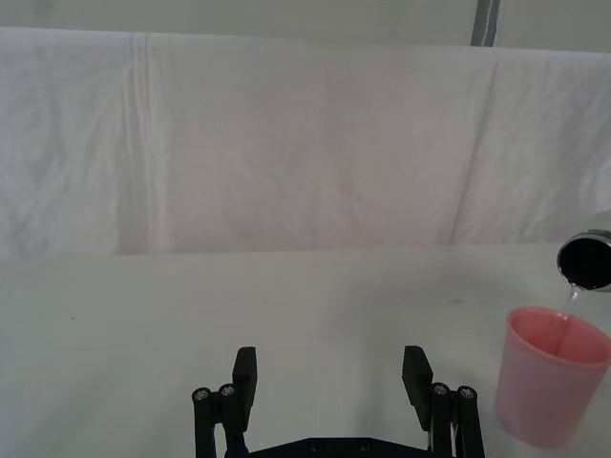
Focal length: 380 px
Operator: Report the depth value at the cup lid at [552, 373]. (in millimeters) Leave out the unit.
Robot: 256
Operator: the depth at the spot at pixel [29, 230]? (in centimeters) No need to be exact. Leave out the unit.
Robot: 57
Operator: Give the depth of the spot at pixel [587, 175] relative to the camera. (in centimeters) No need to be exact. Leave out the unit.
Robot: 65
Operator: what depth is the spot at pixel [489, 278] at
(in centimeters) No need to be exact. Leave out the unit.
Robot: 54
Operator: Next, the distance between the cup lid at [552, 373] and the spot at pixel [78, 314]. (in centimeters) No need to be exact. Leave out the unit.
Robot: 46
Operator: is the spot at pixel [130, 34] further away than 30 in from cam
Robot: No
